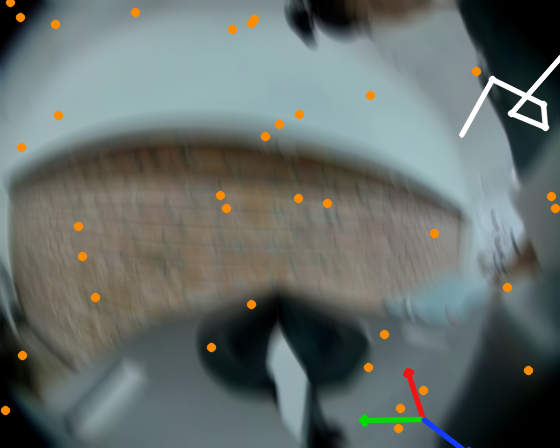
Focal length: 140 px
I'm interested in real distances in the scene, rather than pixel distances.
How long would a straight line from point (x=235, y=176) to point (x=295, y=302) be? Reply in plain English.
roughly 0.442 meters

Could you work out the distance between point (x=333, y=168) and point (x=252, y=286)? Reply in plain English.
Approximately 0.542 meters.

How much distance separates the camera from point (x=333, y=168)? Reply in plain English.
That's 0.528 meters.

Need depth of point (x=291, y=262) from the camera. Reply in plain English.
Depth: 0.479 meters.

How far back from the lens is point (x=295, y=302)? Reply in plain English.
It's roughly 0.084 meters from the lens.

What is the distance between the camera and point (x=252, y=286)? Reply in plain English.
Depth: 0.443 meters.

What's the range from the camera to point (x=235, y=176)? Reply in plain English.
About 0.439 meters.

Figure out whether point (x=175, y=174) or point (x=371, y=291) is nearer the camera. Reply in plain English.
That would be point (x=175, y=174).

